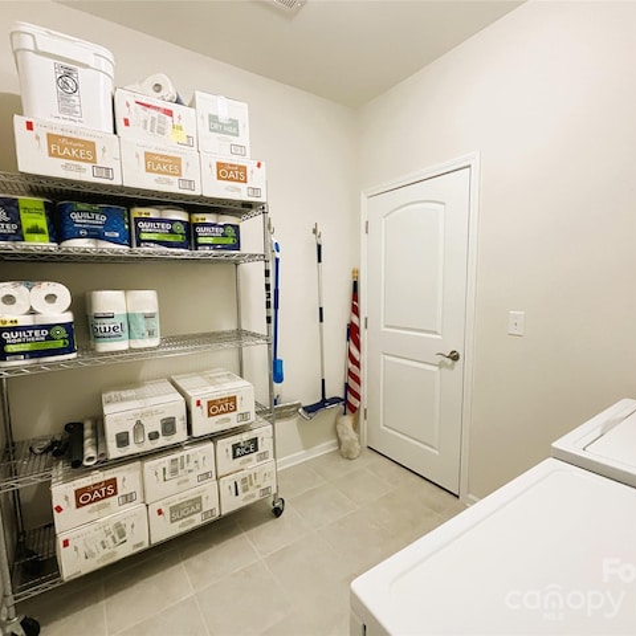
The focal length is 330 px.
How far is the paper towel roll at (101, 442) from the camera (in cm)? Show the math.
Edges: (98, 417), (103, 461)
Actual size ≈ 19.8 cm
Apparent size = √((103 − 98)² + (461 − 417)²) = 44 px
Distance from the camera = focal length × actual size / apparent size = 330 × 19.8 / 44 = 148.5 cm
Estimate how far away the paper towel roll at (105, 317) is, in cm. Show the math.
Edges: (105, 290), (110, 352)
Actual size ≈ 25.9 cm
Apparent size = √((110 − 105)² + (352 − 290)²) = 62 px
Distance from the camera = focal length × actual size / apparent size = 330 × 25.9 / 62 = 137.9 cm
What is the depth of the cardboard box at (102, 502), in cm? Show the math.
Edges: (52, 509), (142, 483)
Actual size ≈ 37.9 cm
Apparent size = √((142 − 52)² + (509 − 483)²) = 94 px
Distance from the camera = focal length × actual size / apparent size = 330 × 37.9 / 94 = 133.1 cm
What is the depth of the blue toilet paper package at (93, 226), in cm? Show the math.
Edges: (56, 221), (129, 228)
Actual size ≈ 29.5 cm
Apparent size = √((129 − 56)² + (228 − 221)²) = 73 px
Distance from the camera = focal length × actual size / apparent size = 330 × 29.5 / 73 = 133.4 cm
